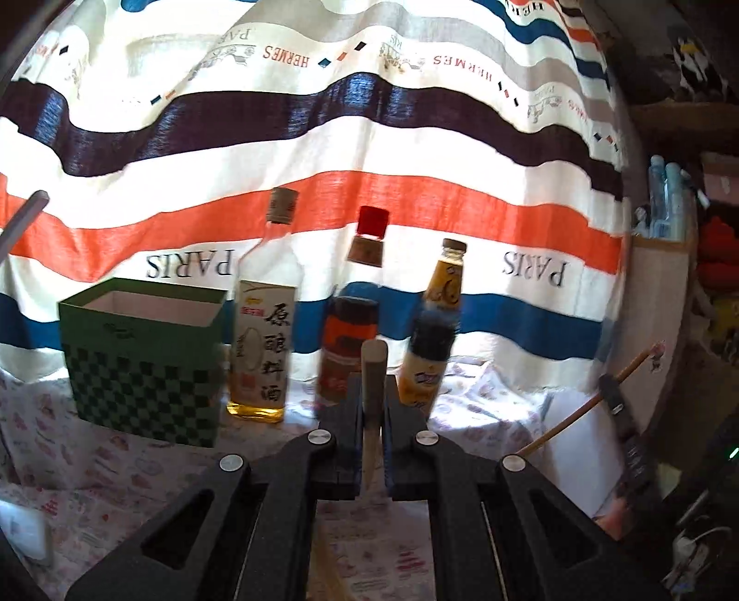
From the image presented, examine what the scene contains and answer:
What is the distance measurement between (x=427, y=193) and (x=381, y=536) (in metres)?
0.451

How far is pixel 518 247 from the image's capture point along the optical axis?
0.379 m

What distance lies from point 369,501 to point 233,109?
1.717 feet

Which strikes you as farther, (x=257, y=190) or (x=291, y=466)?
(x=257, y=190)

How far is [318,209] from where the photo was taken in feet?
0.934

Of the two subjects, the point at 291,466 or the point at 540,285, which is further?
the point at 540,285

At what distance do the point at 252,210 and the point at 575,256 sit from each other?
0.421 metres

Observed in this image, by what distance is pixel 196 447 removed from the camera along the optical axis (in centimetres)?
24.3

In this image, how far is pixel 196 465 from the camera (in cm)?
24.7

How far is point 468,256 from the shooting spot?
35.9 cm

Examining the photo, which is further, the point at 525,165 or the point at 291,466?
the point at 525,165

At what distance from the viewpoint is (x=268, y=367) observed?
0.920ft

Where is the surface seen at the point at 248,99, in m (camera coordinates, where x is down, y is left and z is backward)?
(-0.223, 0.127, -0.222)

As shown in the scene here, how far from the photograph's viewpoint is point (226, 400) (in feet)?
0.979

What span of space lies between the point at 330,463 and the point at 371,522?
36.1 centimetres

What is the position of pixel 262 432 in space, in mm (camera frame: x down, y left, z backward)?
(137, 116, -278)

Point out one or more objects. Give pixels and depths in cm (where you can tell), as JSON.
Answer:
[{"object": "thin wooden chopstick", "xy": [568, 419]}, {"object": "pale rod", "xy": [28, 217]}, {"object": "pale wooden utensil handle", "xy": [373, 365], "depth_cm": 9.1}, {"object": "striped curtain", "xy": [370, 139], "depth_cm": 29.2}, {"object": "open green checkered box", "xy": [143, 365], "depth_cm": 18.6}, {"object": "patterned tablecloth", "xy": [93, 467]}]

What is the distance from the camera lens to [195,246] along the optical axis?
0.307m
